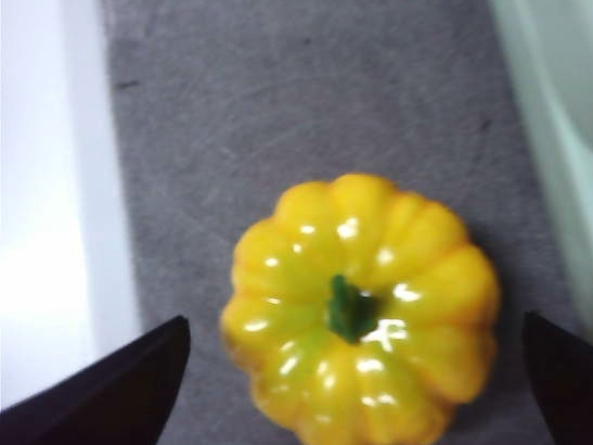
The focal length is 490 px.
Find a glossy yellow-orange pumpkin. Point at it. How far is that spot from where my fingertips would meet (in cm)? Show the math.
Where the fingertips would meet: at (359, 330), depth ~ 12.3 cm
Glossy yellow-orange pumpkin: at (360, 313), depth ~ 12.3 cm
Ahead = object depth - fingertip depth = 12.3 - 12.3 = 0.0 cm
Right of the fingertips ~ 0.0 cm
Down from the fingertips ~ -0.4 cm
Straight-line distance = sqrt(ahead**2 + right**2 + down**2) = sqrt(0.0**2 + 0.0**2 + (-0.4)**2) = 0.4 cm
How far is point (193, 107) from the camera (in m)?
0.19
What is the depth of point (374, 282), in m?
0.13
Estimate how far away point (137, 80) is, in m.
0.20
